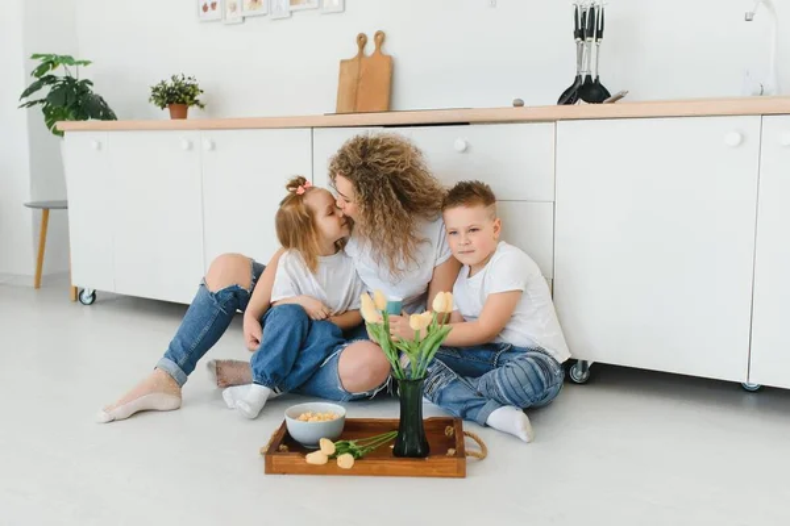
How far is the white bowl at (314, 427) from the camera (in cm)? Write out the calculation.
Opposite edges: (284, 420), (345, 420)
Actual span ≈ 12.9 cm
Span in pixels = 345 − 284 = 61 px
Focal length ≈ 820 px
Distance = focal length × actual span / span in pixels = 820 × 12.9 / 61 = 173.4 cm
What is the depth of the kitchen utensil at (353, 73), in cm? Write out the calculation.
Opposite edges: (359, 33), (346, 113)
Actual span ≈ 31.2 cm
Span in pixels = √((359 − 346)² + (113 − 33)²) = 81 px
Distance = focal length × actual span / span in pixels = 820 × 31.2 / 81 = 315.9 cm
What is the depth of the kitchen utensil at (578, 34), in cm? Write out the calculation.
Opposite edges: (580, 6), (563, 105)
Actual span ≈ 31.0 cm
Span in pixels = √((580 − 563)² + (105 − 6)²) = 100 px
Distance = focal length × actual span / span in pixels = 820 × 31.0 / 100 = 254.2 cm
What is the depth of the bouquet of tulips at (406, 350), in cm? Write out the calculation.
Opposite edges: (360, 309), (452, 309)
Actual span ≈ 18.7 cm
Span in pixels = 452 − 360 = 92 px
Distance = focal length × actual span / span in pixels = 820 × 18.7 / 92 = 166.7 cm
